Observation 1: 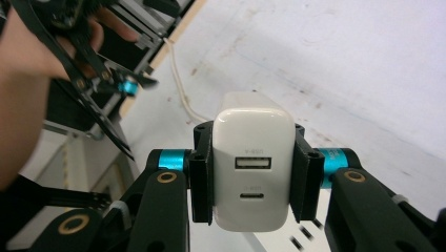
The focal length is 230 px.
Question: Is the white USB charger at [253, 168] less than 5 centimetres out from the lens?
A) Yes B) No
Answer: B) No

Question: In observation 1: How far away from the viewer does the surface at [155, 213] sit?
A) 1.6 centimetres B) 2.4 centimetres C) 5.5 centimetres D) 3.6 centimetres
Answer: C) 5.5 centimetres

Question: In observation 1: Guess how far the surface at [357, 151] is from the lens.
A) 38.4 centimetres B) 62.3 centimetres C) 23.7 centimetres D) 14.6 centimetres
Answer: C) 23.7 centimetres

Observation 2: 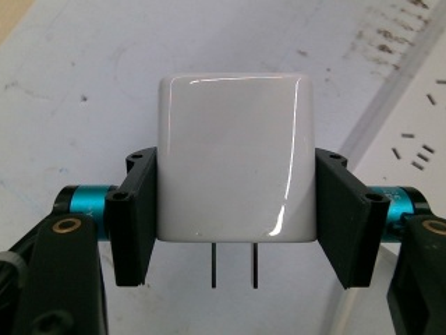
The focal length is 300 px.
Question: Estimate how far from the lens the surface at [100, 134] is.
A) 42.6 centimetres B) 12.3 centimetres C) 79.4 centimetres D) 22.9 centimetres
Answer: D) 22.9 centimetres

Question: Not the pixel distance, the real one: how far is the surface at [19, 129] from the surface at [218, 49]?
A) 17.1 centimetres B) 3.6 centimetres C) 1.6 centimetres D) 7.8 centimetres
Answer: A) 17.1 centimetres

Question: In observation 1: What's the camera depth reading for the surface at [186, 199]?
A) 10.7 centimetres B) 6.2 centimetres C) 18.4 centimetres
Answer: B) 6.2 centimetres

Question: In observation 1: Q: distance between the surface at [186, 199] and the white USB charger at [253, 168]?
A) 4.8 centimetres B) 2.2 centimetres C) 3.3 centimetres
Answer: C) 3.3 centimetres

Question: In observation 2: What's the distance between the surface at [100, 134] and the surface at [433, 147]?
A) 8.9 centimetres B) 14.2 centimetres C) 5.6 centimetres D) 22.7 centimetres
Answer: D) 22.7 centimetres

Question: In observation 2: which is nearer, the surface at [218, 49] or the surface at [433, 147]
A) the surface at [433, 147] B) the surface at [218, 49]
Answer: A) the surface at [433, 147]

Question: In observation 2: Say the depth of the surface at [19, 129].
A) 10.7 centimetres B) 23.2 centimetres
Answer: B) 23.2 centimetres

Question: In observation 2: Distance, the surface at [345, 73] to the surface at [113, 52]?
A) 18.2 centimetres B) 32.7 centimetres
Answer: A) 18.2 centimetres

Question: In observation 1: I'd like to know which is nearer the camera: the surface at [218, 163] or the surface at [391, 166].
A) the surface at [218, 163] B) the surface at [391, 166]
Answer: A) the surface at [218, 163]

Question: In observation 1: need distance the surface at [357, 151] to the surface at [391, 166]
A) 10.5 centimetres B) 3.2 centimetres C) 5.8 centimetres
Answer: B) 3.2 centimetres

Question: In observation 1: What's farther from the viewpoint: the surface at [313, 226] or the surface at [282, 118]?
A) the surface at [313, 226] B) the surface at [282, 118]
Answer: A) the surface at [313, 226]

